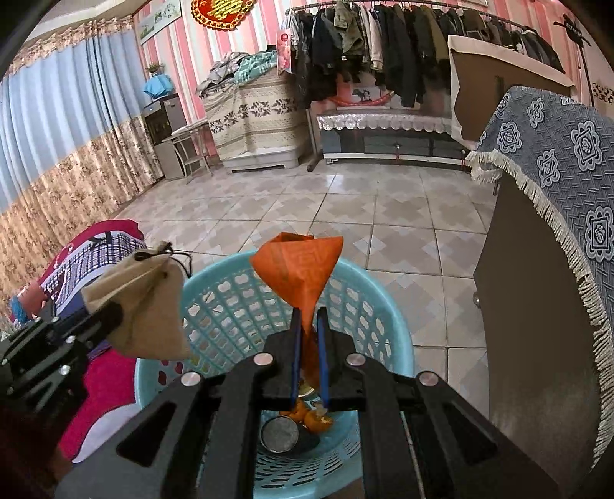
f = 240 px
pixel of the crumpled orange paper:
(303,265)
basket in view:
True.
